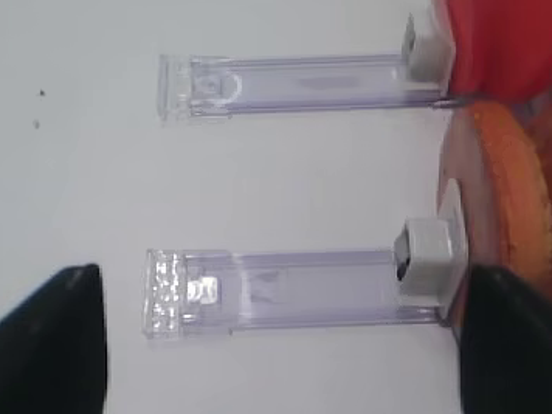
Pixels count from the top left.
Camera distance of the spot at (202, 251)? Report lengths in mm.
roughly 346 mm
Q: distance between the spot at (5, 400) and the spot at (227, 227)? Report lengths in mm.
roughly 268 mm
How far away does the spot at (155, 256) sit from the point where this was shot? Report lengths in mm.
roughly 345 mm
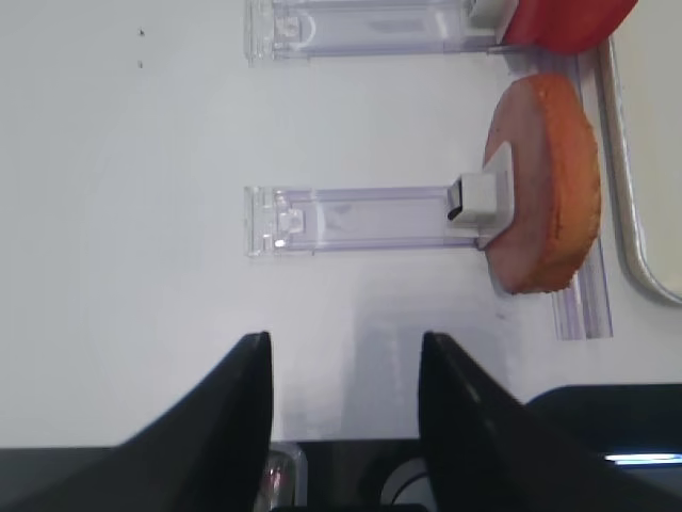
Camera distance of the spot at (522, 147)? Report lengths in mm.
roughly 216 mm
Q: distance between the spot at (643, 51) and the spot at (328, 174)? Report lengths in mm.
roughly 195 mm
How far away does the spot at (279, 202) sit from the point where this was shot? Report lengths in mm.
roughly 287 mm
